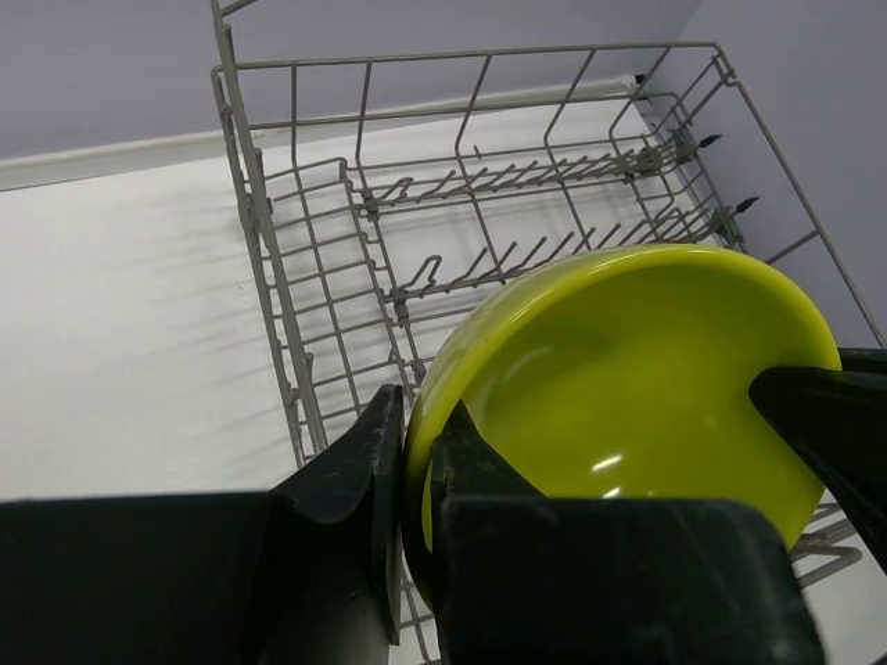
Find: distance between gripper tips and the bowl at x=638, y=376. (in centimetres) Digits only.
6.6

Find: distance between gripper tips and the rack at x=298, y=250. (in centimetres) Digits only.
39.3

